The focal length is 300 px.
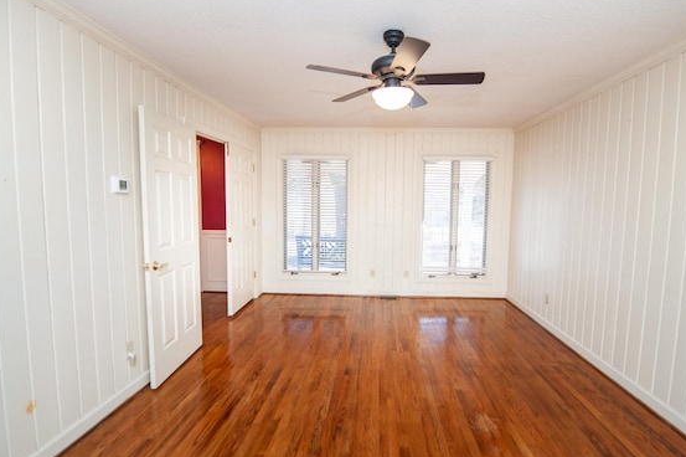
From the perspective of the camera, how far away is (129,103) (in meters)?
2.38

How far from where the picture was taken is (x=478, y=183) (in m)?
4.51

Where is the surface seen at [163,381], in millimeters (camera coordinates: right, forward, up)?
(-1432, 2568, -1232)

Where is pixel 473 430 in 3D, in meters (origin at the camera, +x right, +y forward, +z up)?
(0.85, 1.92, -1.31)

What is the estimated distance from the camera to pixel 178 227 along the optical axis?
2.79 m

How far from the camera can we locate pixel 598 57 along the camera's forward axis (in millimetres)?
2158

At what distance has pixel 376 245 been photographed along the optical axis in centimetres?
471

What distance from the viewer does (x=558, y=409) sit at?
2.09m

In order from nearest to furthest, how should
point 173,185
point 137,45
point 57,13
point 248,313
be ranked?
point 57,13 → point 137,45 → point 173,185 → point 248,313

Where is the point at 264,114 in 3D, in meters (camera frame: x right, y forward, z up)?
(-0.99, 4.01, 1.47)

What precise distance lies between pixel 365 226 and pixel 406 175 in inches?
39.3

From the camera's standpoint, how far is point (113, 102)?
2.24m

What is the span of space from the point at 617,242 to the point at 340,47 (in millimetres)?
2761

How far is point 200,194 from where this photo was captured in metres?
4.95

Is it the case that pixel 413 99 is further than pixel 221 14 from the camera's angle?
Yes

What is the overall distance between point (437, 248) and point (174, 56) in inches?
153

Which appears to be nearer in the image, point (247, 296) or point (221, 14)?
point (221, 14)

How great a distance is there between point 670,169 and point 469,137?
2.68 meters

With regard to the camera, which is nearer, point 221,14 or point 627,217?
point 221,14

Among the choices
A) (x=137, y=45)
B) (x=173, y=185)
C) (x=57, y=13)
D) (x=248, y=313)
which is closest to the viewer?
(x=57, y=13)

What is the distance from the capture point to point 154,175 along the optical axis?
2501mm

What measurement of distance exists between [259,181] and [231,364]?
2768 mm

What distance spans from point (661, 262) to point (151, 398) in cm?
387
